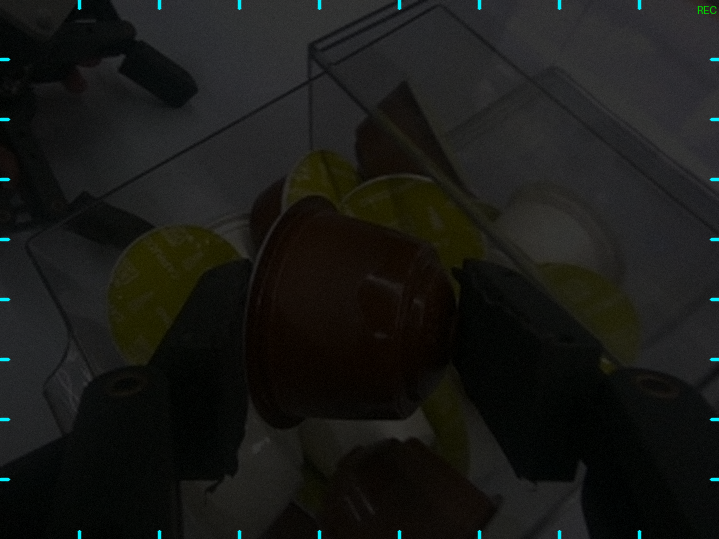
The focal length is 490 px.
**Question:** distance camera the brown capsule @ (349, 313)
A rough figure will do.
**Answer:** 9 centimetres.

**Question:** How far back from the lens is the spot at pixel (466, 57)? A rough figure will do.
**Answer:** 20 centimetres.

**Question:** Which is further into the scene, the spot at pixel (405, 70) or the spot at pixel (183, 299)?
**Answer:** The spot at pixel (405, 70).

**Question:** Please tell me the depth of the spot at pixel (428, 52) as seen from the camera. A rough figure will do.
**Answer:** 19 centimetres.

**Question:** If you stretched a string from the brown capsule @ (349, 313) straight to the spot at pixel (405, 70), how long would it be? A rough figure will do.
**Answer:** 13 centimetres.

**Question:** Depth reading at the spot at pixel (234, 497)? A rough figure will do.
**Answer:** 13 centimetres.

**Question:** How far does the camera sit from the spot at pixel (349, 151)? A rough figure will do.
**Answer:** 19 centimetres.

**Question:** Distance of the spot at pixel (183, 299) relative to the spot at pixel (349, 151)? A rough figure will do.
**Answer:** 9 centimetres.

